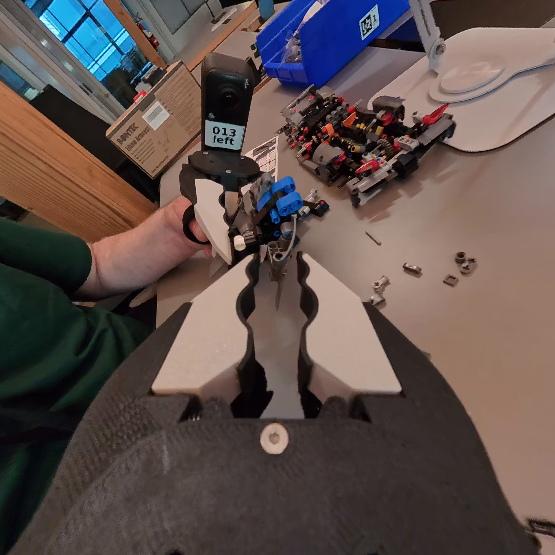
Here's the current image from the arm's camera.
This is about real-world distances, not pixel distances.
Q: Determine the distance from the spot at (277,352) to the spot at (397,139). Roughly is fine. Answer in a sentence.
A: The straight-line distance between the spot at (277,352) and the spot at (397,139) is 29cm.
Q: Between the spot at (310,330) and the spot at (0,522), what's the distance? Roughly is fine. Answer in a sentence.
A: The distance separating the spot at (310,330) and the spot at (0,522) is roughly 31cm.
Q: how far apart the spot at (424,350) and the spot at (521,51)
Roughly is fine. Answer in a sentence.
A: distance from the spot at (424,350) to the spot at (521,51) is roughly 37cm
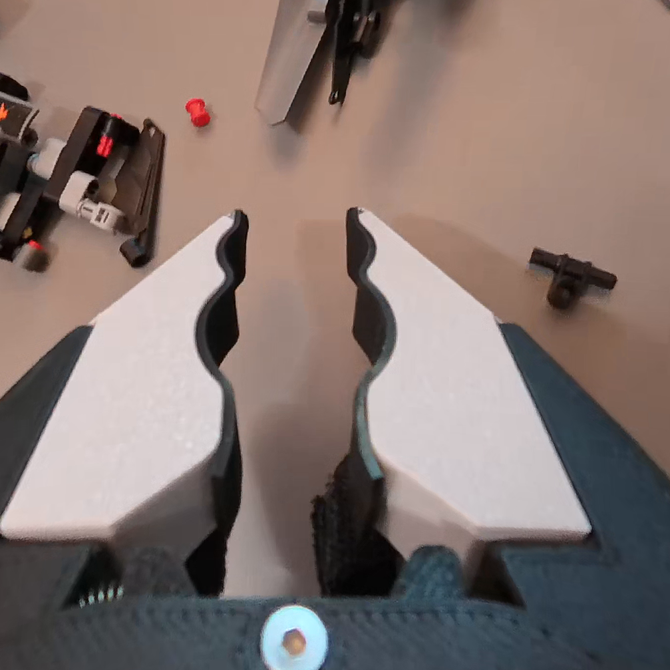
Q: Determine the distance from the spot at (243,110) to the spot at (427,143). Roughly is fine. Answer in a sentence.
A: The straight-line distance between the spot at (243,110) and the spot at (427,143) is 7cm.
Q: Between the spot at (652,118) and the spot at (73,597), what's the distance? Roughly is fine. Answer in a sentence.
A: The distance separating the spot at (652,118) and the spot at (73,597) is roughly 20cm.
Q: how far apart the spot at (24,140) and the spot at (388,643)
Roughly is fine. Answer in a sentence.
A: distance from the spot at (24,140) to the spot at (388,643) is roughly 19cm
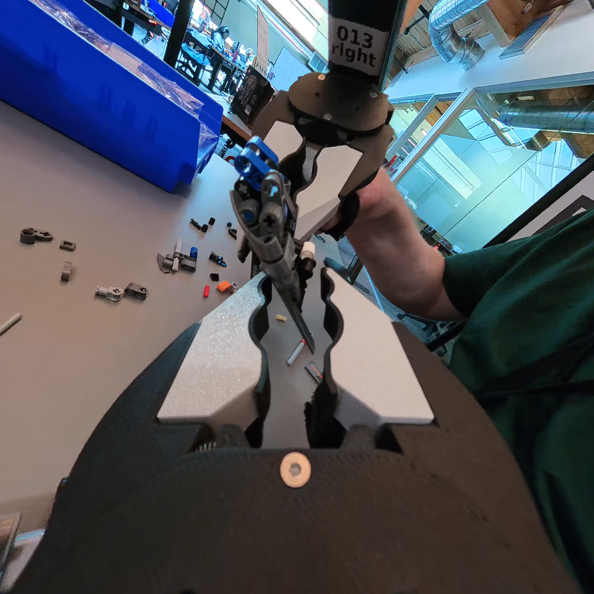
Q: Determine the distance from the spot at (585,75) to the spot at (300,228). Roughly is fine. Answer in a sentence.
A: The straight-line distance between the spot at (585,75) and the spot at (300,228) is 351cm.
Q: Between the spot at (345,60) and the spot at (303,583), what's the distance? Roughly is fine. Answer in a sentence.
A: The distance separating the spot at (345,60) and the spot at (303,583) is roughly 25cm.
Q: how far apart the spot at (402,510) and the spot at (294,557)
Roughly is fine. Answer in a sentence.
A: distance from the spot at (402,510) to the spot at (294,557) is roughly 2cm
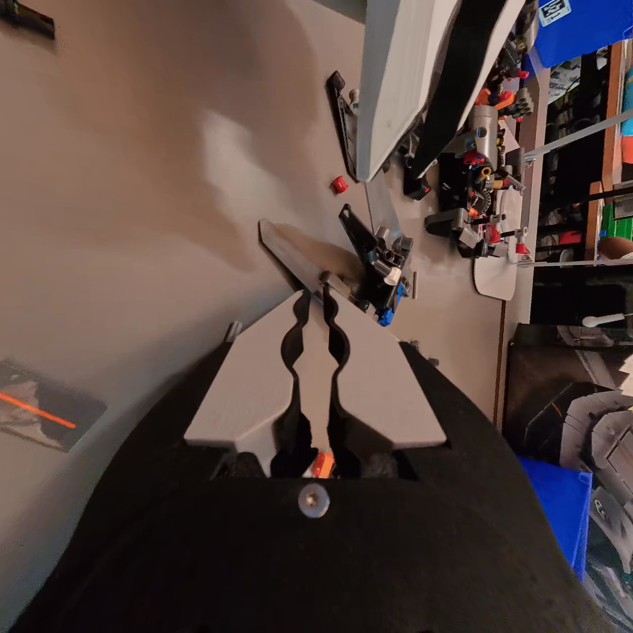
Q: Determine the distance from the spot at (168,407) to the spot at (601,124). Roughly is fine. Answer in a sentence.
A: The straight-line distance between the spot at (168,407) and the spot at (601,124) is 46cm.
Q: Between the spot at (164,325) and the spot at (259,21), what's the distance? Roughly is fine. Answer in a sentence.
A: The distance separating the spot at (164,325) and the spot at (259,21) is roughly 15cm.
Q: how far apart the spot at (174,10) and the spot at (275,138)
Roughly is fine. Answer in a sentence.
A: distance from the spot at (174,10) to the spot at (275,138) is roughly 6cm
